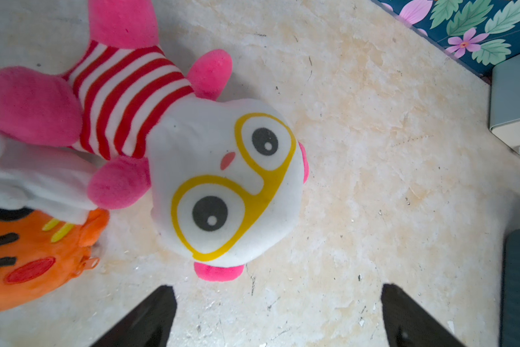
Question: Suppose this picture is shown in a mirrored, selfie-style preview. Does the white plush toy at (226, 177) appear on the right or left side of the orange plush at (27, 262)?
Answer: Left.

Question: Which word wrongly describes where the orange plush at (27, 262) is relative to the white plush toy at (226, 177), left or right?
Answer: Right.

